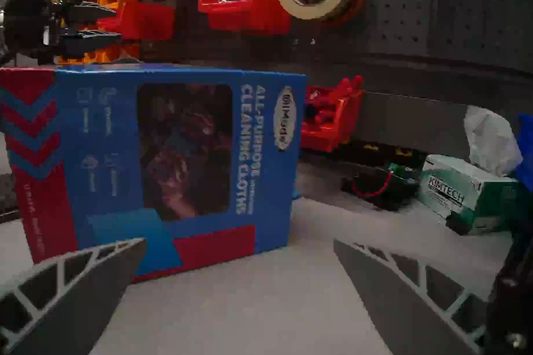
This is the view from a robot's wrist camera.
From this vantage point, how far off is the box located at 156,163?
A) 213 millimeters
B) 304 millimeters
A)
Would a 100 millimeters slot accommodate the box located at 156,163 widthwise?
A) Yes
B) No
B)
